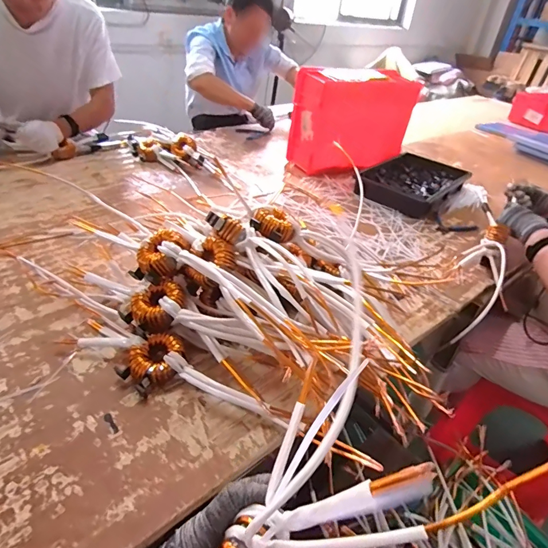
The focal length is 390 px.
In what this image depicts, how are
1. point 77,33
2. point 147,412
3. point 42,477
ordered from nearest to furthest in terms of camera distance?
point 42,477
point 147,412
point 77,33

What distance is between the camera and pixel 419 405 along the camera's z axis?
1069 millimetres

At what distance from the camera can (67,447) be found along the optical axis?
1.554 feet

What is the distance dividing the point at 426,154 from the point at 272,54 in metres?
0.766

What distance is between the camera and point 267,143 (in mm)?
1431

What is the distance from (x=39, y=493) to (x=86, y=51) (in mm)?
1209

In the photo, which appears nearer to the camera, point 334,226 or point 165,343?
point 165,343

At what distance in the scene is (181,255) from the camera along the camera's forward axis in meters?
0.576

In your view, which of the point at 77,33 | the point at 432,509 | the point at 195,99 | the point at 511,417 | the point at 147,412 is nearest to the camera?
the point at 147,412

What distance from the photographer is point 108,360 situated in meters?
0.587

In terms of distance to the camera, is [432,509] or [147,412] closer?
[147,412]

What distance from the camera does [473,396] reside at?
1.203 m

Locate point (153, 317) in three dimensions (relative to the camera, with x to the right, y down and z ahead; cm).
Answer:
(-17.4, 6.3, 56.1)

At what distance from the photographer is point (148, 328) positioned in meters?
0.567

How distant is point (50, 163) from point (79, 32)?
383mm

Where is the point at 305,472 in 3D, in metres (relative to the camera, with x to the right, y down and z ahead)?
(0.021, 0.136, 0.265)

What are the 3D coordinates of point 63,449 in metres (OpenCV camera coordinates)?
(-0.256, 0.214, 0.471)

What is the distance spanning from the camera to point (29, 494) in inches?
16.80

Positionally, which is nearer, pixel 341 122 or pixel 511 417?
pixel 341 122

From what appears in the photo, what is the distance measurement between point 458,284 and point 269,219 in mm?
453

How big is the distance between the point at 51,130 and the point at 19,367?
77.4 cm

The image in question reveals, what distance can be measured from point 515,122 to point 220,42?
5.183 ft

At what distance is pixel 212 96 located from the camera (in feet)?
4.581
